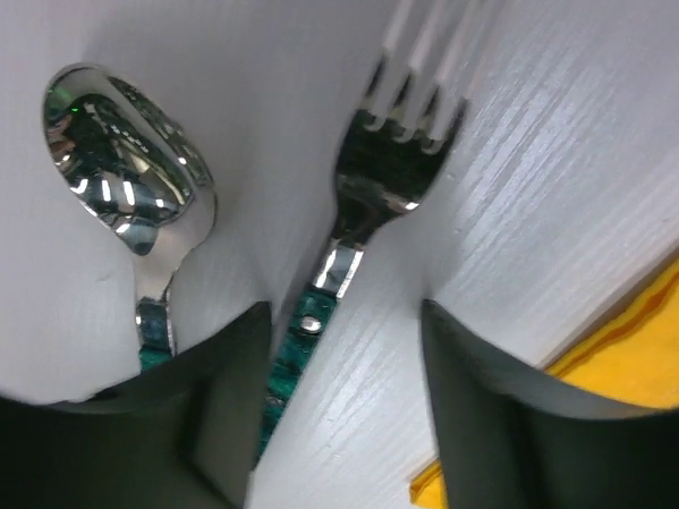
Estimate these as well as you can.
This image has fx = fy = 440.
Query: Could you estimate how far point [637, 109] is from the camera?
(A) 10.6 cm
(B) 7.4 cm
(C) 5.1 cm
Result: A
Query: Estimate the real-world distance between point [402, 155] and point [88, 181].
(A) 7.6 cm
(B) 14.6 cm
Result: A
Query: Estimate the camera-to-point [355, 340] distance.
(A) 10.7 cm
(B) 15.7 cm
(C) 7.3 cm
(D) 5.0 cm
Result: B
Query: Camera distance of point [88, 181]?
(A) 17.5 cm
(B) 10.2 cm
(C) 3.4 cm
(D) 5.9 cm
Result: B
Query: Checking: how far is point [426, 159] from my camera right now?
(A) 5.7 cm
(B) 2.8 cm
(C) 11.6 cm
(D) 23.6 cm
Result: C
